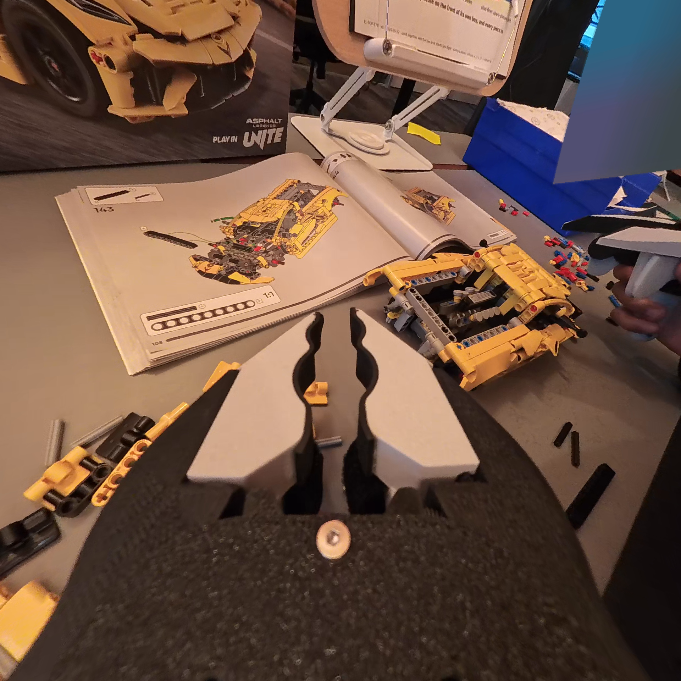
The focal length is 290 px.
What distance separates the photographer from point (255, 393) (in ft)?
0.28

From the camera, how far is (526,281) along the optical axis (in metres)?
0.23

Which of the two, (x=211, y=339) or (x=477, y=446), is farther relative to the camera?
(x=211, y=339)

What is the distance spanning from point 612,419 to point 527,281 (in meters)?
0.16

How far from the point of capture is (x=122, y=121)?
0.26m

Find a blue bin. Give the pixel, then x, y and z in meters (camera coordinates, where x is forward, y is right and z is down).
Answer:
(516,154), at (0.514, 0.316, -0.334)

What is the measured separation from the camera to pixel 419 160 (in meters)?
0.52

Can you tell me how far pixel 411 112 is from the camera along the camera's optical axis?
1.592 ft

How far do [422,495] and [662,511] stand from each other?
0.27 metres

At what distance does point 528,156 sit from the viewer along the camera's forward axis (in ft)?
1.64

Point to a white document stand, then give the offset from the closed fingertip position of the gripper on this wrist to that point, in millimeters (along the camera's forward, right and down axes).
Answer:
(368, 136), offset (342, 49, -339)

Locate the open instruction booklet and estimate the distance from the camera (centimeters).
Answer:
[221,258], 24.4 centimeters

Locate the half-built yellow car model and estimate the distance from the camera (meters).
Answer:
(479, 305), 0.249 meters

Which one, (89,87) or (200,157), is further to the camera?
(200,157)

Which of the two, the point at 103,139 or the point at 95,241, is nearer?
the point at 95,241

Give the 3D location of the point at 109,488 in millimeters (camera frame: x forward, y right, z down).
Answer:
(134, -109, 70)

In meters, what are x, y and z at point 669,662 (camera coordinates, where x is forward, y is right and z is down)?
(0.141, 0.163, 0.159)

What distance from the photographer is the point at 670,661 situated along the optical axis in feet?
0.46

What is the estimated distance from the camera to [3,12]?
0.19 m

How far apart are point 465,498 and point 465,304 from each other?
0.20 metres

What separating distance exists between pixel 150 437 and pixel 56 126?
0.28m
